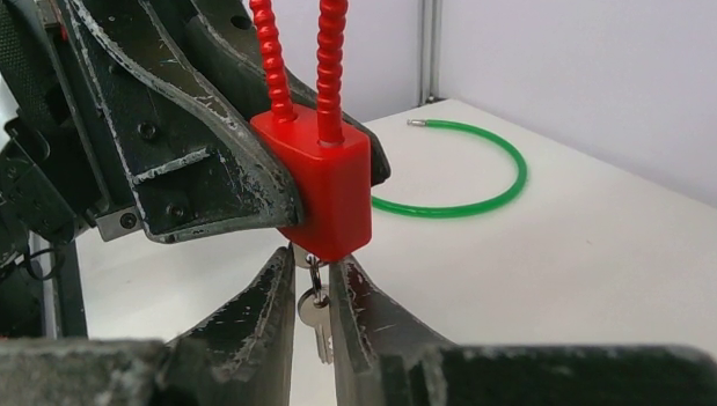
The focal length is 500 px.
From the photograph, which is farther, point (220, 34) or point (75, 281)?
point (75, 281)

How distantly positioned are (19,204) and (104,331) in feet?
0.85

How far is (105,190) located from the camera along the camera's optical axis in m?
0.17

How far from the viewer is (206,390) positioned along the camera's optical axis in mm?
43

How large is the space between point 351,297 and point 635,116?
27.92 inches

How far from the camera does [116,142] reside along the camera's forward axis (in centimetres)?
16.0

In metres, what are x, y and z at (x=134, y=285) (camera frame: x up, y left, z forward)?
(-0.092, 0.250, 0.537)

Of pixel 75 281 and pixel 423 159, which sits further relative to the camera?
pixel 423 159

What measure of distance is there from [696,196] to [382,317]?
0.70 metres

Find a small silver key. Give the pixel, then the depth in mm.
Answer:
[319,317], 147 mm

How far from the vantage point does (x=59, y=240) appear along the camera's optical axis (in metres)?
0.28

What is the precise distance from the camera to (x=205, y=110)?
0.13 meters

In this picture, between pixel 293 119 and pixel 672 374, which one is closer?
pixel 672 374

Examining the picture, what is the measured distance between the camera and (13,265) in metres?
0.46

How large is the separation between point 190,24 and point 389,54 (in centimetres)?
83.5

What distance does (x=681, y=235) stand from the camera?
58.7 centimetres

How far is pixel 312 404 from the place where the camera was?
1.338 feet

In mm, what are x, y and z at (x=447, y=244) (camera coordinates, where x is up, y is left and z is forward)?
(-48, -101, 587)
